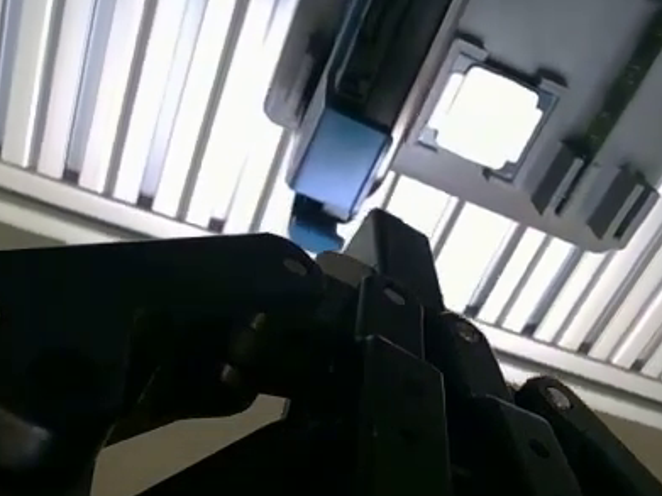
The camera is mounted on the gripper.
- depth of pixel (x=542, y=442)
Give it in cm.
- About 9.1 cm from the camera.
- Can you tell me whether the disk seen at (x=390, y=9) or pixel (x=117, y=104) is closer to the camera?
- The disk seen at (x=390, y=9) is nearer the lens.
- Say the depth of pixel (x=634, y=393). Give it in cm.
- Looks like 43.0 cm.
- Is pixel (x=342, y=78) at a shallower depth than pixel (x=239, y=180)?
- yep
